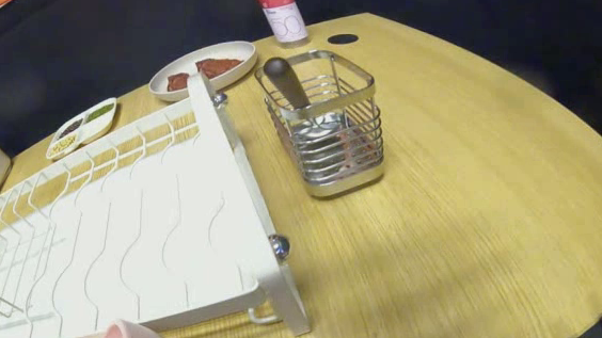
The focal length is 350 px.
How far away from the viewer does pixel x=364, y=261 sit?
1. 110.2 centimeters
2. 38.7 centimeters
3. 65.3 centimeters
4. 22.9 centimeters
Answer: 4. 22.9 centimeters
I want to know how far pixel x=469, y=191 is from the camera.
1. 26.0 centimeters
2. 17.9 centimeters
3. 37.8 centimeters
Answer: 1. 26.0 centimeters
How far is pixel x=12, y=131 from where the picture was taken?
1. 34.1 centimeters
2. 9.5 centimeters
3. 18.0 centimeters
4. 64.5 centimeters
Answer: 4. 64.5 centimeters
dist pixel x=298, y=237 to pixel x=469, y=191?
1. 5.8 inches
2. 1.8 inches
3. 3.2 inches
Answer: 1. 5.8 inches
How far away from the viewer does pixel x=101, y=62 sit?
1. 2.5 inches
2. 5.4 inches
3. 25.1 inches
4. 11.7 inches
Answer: 3. 25.1 inches
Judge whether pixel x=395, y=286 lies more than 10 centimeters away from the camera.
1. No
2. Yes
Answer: 2. Yes
